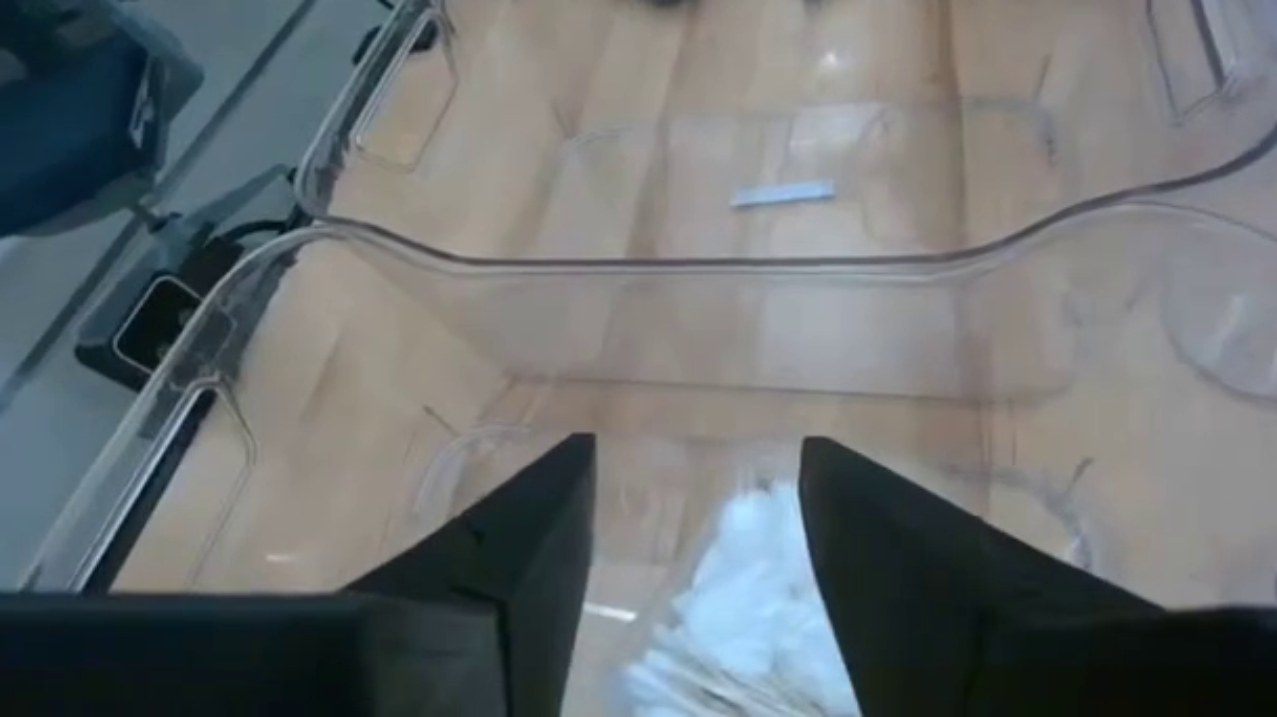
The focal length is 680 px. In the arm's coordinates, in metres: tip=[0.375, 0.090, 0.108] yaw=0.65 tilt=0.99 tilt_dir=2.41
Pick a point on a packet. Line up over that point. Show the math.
Packet: at (747, 590)
Going straight down, the gripper lands at: (780, 605)
Error right in the picture: about -0.009 m
Error up in the picture: about 0.005 m
Picture right, in the arm's axes = (cos(yaw), sin(yaw)) = (cos(0.65), sin(0.65)) = (0.796, 0.605)
Picture up, in the arm's axes = (-sin(yaw), cos(yaw)) = (-0.605, 0.796)
Move = error right * picture right + error up * picture up = -0.009 * (0.796, 0.605) + 0.005 * (-0.605, 0.796) = (-0.010, -0.001) m
New position = tip + move = (0.375, 0.090) + (-0.010, -0.001) = (0.365, 0.089) m
Length of the move = sqrt((-0.010)^2 + (-0.001)^2) = 0.010 m
Lined up before the move (within 0.02 m)? 0.010 < 0.02, so yes
